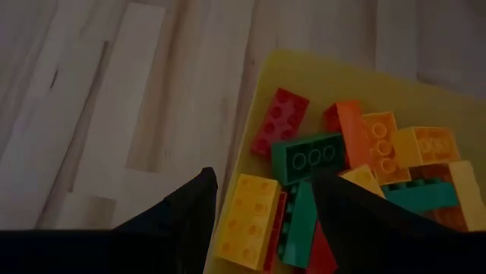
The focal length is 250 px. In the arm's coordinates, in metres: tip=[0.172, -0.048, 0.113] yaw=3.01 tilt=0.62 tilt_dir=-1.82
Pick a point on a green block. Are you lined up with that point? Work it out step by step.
Green block: pixel (313, 152)
Spot straight below the gripper: (250, 192)
Offset right in the image: about 0.053 m
Offset up in the image: about 0.032 m
Image right, in the arm's axes = (cos(yaw), sin(yaw)) = (cos(3.01), sin(3.01)) = (-0.991, 0.131)
Image up, in the arm's axes = (-sin(yaw), cos(yaw)) = (-0.131, -0.991)
Move = offset right * image right + offset up * image up = 0.053 * (-0.991, 0.131) + 0.032 * (-0.131, -0.991) = (-0.057, -0.025) m
Target = tip + move = (0.172, -0.048) + (-0.057, -0.025) = (0.115, -0.073) m
Distance to move = sqrt((-0.057)^2 + (-0.025)^2) = 0.062 m
Lined up (within 0.02 m)? 0.062 >= 0.02, so no
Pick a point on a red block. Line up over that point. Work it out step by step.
Red block: pixel (287, 109)
Spot straight below the gripper: (250, 192)
Offset right in the image: about 0.036 m
Offset up in the image: about 0.073 m
Image right, in the arm's axes = (cos(yaw), sin(yaw)) = (cos(3.01), sin(3.01)) = (-0.991, 0.131)
Image up, in the arm's axes = (-sin(yaw), cos(yaw)) = (-0.131, -0.991)
Move = offset right * image right + offset up * image up = 0.036 * (-0.991, 0.131) + 0.073 * (-0.131, -0.991) = (-0.045, -0.068) m
Target = tip + move = (0.172, -0.048) + (-0.045, -0.068) = (0.127, -0.116) m
Distance to move = sqrt((-0.045)^2 + (-0.068)^2) = 0.082 m
Already lined up (within 0.02 m)? 0.082 >= 0.02, so no
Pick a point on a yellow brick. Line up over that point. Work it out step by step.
Yellow brick: pixel (250, 216)
Spot straight below the gripper: (250, 192)
Offset right in the image: about 0.000 m
Offset up in the image: about -0.018 m
Image right, in the arm's axes = (cos(yaw), sin(yaw)) = (cos(3.01), sin(3.01)) = (-0.991, 0.131)
Image up, in the arm's axes = (-sin(yaw), cos(yaw)) = (-0.131, -0.991)
Move = offset right * image right + offset up * image up = 0.000 * (-0.991, 0.131) + (-0.018) * (-0.131, -0.991) = (0.002, 0.018) m
Target = tip + move = (0.172, -0.048) + (0.002, 0.018) = (0.174, -0.030) m
Distance to move = sqrt(0.002^2 + 0.018^2) = 0.018 m
Already lined up (within 0.02 m)? 0.018 < 0.02, so yes
